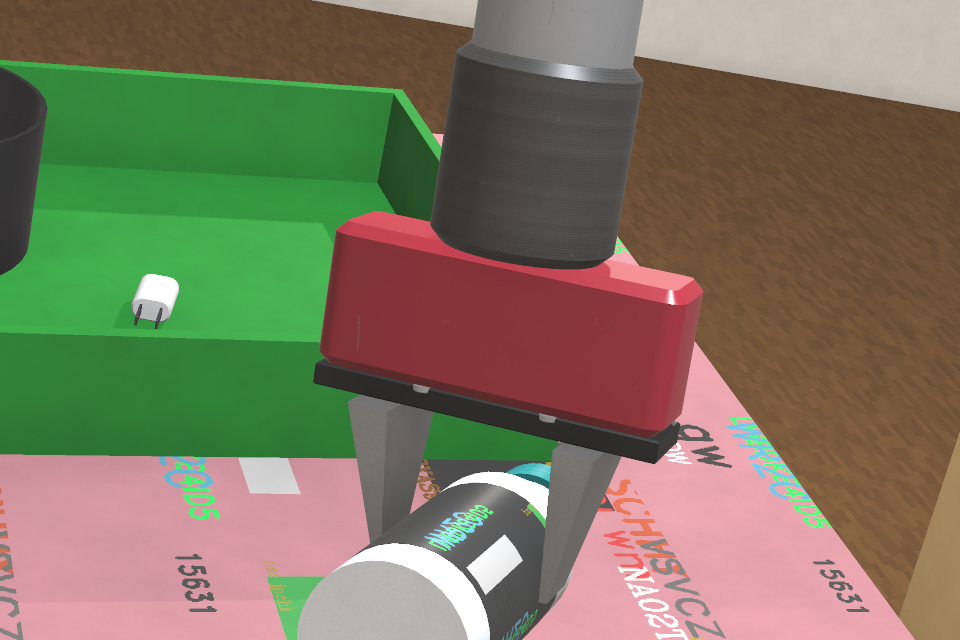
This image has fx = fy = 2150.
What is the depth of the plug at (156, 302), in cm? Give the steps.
Physical size ≈ 2.4 cm
Endpoints: (135, 295), (172, 307)
Size in the image = √((172 − 135)² + (307 − 295)²) = 39 px
Depth = focal length × physical size / size in the image = 2150 × 2.4 / 39 = 132.3 cm
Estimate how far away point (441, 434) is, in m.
1.247
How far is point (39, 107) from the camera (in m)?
1.374
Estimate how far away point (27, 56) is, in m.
4.263
